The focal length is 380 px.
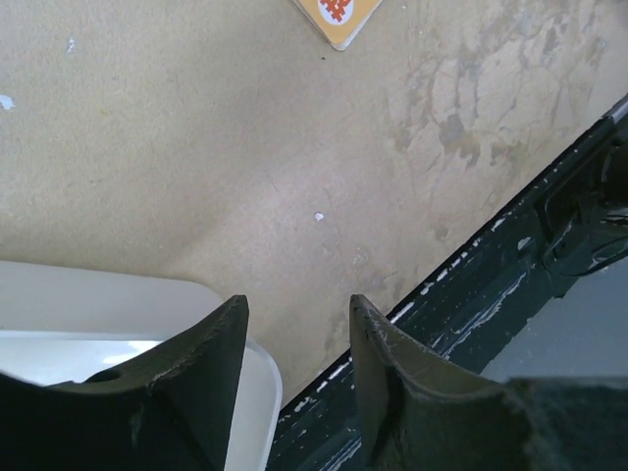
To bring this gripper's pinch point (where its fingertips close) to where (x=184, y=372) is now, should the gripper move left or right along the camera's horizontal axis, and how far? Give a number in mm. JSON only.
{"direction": "left", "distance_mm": 18}

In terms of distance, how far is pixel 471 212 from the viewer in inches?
12.11

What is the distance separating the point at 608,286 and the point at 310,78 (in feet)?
1.340

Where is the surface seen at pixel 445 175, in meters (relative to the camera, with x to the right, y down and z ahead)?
(0.096, -0.048, 0.287)

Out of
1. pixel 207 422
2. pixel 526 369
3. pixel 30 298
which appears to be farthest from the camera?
pixel 526 369

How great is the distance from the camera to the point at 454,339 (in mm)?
321

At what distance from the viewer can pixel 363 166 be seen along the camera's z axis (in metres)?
0.252

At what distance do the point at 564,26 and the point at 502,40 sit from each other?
0.075 meters

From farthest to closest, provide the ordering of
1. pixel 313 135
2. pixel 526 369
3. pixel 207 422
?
pixel 526 369 → pixel 313 135 → pixel 207 422

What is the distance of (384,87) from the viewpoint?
0.811 feet

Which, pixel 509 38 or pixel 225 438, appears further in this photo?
pixel 509 38

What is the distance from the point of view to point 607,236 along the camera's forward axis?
388 mm

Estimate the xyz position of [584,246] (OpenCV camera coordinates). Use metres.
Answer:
(0.263, 0.008, 0.374)

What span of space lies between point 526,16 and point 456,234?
17.7 centimetres

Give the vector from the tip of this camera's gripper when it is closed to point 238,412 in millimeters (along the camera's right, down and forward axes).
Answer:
(-29, 56, 28)

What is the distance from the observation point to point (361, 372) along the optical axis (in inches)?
4.24

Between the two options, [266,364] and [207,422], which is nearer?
[207,422]

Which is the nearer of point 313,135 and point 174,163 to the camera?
point 174,163

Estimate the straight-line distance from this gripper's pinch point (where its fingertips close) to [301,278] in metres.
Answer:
0.100

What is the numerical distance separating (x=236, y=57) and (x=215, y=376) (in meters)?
0.171

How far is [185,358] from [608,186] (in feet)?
1.335

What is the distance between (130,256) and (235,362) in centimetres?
11.1

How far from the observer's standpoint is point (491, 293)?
0.332m

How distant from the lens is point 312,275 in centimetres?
25.1

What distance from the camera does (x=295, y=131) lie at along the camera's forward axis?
0.226 meters

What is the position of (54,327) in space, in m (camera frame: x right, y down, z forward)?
(-0.086, 0.029, 0.123)

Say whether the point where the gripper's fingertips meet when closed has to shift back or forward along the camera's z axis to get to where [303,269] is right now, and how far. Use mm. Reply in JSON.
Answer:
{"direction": "forward", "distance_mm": 99}
